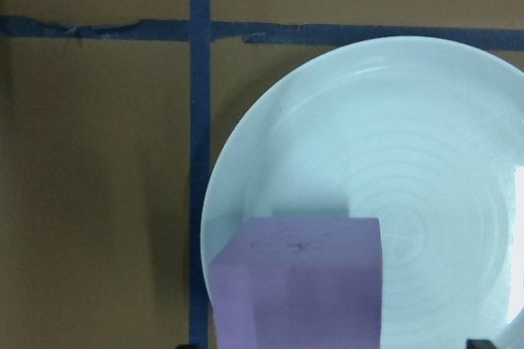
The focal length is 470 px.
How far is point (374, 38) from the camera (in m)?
0.23
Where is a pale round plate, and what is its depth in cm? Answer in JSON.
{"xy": [425, 135], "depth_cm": 23.1}
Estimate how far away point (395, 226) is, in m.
0.24
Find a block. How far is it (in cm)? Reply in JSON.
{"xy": [295, 282], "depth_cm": 16.8}
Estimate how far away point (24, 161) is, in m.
0.25
